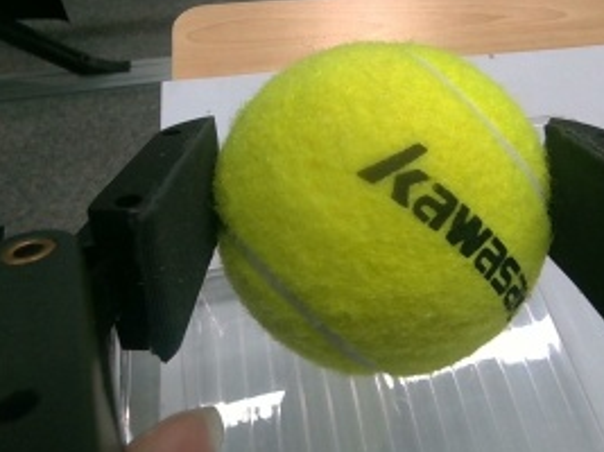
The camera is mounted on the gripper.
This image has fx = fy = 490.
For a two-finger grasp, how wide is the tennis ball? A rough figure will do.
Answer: I'd say 5 centimeters.
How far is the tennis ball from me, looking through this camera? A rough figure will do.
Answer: The tennis ball sits about 7 centimeters away.
